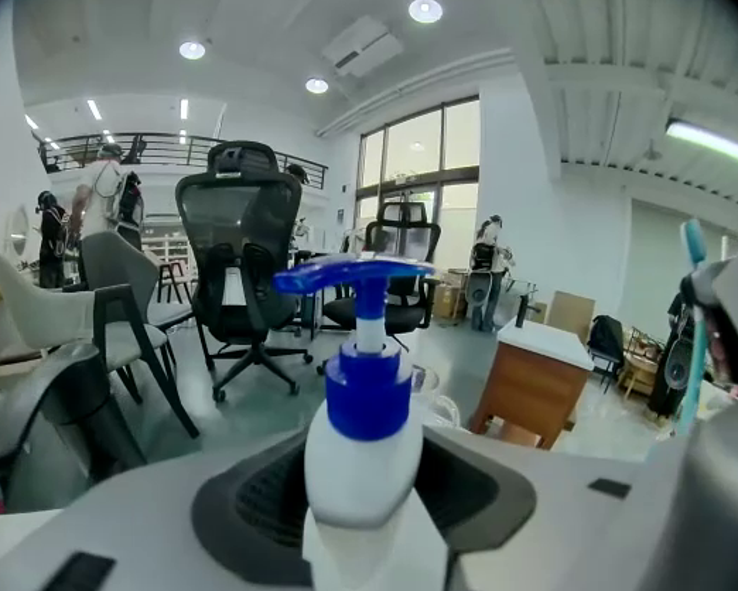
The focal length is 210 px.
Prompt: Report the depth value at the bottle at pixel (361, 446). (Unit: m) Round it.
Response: 0.07 m

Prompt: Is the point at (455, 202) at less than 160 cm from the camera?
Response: no

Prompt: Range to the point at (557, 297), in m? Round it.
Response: 2.48 m

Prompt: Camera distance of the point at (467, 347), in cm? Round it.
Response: 208 cm

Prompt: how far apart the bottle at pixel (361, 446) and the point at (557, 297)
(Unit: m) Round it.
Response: 3.60 m

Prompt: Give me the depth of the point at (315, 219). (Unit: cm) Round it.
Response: 642 cm

